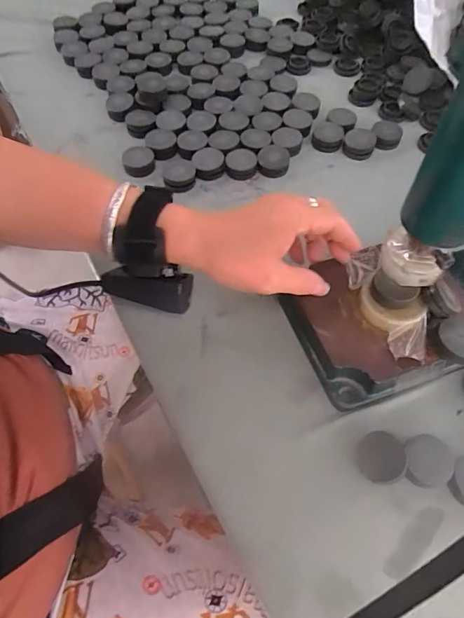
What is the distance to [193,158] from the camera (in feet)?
1.505

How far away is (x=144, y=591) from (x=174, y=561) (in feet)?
0.094

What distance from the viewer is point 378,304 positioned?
1.055 ft

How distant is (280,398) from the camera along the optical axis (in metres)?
0.336

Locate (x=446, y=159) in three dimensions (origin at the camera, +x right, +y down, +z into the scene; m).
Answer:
(0.108, -0.075, 0.219)

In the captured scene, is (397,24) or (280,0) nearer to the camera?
(397,24)

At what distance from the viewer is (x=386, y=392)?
32.6 cm

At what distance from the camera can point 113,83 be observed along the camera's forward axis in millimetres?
522

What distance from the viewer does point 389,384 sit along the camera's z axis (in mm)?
326

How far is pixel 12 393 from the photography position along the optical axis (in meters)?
0.322

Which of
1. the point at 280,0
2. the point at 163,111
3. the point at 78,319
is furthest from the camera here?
the point at 280,0

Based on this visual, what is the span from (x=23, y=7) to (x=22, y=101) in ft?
0.839

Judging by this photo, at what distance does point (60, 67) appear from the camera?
0.566 meters

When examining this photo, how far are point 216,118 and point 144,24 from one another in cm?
23.6

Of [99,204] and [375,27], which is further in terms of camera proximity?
[375,27]

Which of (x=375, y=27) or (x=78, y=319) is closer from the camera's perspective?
(x=78, y=319)

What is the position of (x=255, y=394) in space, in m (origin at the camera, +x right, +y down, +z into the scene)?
(0.018, 0.066, 0.339)

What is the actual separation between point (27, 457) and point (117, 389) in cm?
16.4

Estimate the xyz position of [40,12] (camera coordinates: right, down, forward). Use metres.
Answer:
(-0.285, -0.441, 0.647)

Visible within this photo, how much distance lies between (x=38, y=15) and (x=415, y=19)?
1.727ft

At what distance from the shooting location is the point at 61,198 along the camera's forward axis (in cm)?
30.2

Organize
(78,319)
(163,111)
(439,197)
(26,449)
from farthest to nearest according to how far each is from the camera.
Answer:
1. (163,111)
2. (78,319)
3. (26,449)
4. (439,197)

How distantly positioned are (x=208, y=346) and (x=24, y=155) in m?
0.194
